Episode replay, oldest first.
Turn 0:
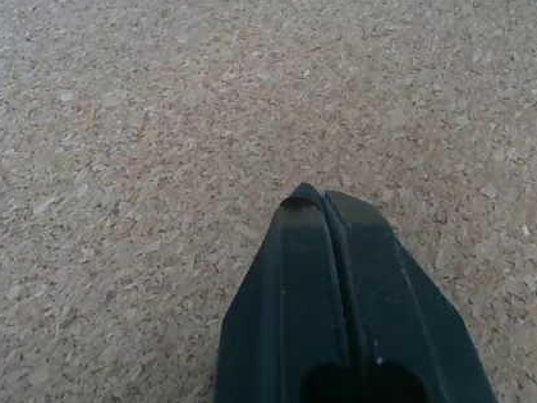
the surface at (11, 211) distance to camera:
115 mm
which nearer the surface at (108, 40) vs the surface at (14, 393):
the surface at (14, 393)
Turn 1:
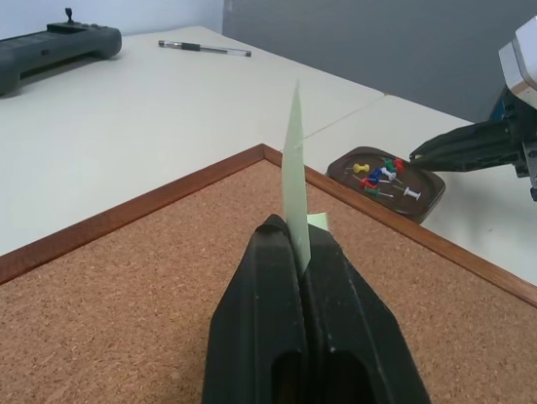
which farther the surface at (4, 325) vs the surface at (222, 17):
the surface at (222, 17)
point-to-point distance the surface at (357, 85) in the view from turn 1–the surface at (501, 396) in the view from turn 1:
500 mm
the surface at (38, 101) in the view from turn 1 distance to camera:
383 mm
